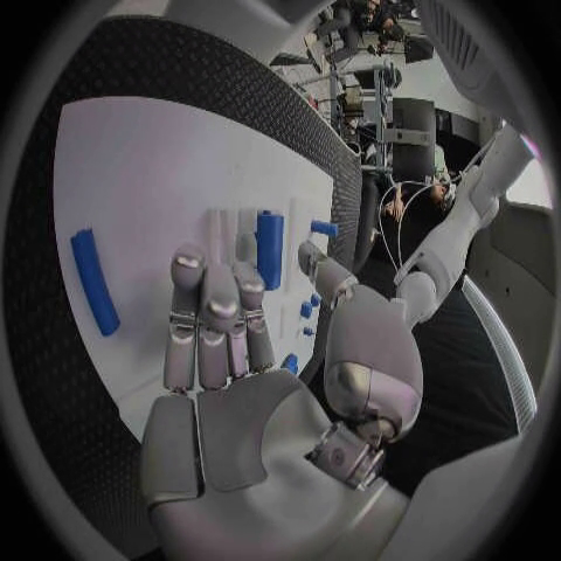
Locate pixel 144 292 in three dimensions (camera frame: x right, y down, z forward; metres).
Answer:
(-0.095, 0.007, 0.088)

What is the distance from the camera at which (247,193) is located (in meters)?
0.143

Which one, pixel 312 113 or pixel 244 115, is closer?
pixel 244 115

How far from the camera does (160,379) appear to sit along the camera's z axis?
10.6 centimetres

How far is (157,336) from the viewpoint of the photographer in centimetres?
10.0

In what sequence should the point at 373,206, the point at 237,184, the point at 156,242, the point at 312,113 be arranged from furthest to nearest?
the point at 373,206, the point at 312,113, the point at 237,184, the point at 156,242

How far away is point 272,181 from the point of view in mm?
165

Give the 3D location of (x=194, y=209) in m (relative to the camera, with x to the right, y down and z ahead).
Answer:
(-0.064, -0.043, 0.107)

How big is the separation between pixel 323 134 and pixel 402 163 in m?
1.085

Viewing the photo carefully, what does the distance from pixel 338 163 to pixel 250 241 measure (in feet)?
0.998

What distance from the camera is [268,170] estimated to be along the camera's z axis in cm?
15.6

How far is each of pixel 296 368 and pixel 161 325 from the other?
0.262m

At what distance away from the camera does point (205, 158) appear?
0.335 ft

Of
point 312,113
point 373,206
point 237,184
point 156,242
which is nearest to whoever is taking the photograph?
point 156,242

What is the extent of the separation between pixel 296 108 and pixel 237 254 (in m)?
0.188

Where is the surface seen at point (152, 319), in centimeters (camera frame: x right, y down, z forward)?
(-9.5, 2.4, 9.6)

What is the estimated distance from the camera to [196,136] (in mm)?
92

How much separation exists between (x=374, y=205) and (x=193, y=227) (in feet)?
4.715

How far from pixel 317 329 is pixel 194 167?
0.397 metres

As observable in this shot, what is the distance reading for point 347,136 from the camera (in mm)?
1006

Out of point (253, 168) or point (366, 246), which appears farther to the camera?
point (366, 246)

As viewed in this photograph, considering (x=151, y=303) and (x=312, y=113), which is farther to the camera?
(x=312, y=113)

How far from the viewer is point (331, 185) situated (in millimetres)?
297
